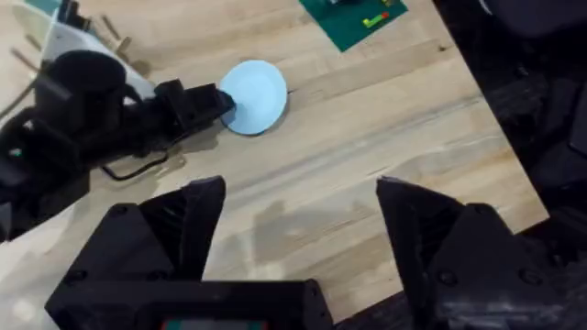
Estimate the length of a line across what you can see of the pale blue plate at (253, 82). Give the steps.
True span ≈ 12.4 cm
Opposite edges: (253, 60), (253, 134)
Apparent span = 134 - 60 = 74 px
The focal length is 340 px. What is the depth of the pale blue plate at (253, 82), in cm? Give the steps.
Depth = focal length · true span / apparent span = 340 · 12.4 / 74 = 57.0 cm
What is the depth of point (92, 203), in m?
0.469
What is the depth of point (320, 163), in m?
0.525
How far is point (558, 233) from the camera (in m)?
1.114
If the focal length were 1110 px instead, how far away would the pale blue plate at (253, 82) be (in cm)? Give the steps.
Depth = focal length · true span / apparent span = 1110 · 12.4 / 74 = 186.0 cm
